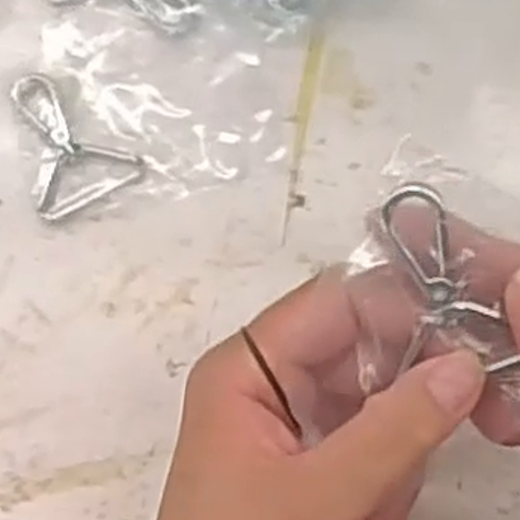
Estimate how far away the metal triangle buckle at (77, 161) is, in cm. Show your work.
Endpoints: (31, 74), (98, 205)
Physical span: about 6.2 cm
Span in pixels = sqrt((98 - 31)^2 + (205 - 74)^2) = 147 px
Focal length: about 1000 px
Depth = focal length * physical span / span in pixels = 1000 * 6.2 / 147 = 42.2 cm
